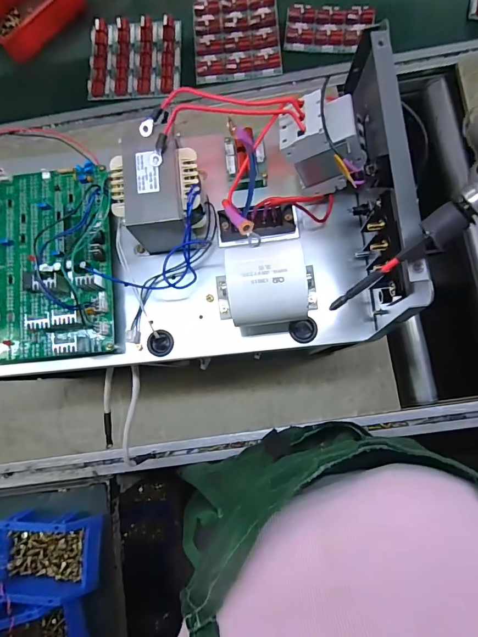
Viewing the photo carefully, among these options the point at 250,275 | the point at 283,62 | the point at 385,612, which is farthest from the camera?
the point at 283,62

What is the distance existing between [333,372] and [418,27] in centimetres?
74.6

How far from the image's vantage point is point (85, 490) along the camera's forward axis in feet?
2.066

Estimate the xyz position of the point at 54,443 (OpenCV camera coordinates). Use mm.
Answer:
(-319, 217, 657)

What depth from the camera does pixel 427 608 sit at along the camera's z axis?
0.181 metres

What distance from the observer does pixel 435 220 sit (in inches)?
9.48

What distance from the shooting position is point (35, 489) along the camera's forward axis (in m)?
0.637

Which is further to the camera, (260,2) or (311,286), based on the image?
(260,2)

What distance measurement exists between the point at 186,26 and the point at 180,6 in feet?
0.115

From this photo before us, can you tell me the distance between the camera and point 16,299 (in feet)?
1.354

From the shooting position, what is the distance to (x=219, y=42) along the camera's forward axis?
0.734 metres

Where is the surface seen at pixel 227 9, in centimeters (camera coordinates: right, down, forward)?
(-2.2, -60.3, 74.0)

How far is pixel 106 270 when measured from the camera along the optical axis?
1.364 feet

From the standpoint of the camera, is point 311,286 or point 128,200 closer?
point 128,200

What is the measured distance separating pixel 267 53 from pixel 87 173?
50.6 cm

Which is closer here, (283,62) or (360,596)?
(360,596)

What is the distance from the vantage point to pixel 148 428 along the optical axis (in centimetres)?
66.8

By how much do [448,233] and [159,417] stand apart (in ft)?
1.834

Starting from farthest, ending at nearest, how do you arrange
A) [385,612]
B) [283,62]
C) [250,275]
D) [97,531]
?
[283,62], [97,531], [250,275], [385,612]

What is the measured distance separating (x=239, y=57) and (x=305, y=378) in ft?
2.020

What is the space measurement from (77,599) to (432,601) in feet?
1.889

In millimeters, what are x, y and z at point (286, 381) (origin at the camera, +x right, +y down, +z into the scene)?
(81, 107, 648)

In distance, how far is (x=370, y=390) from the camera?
63.3 cm
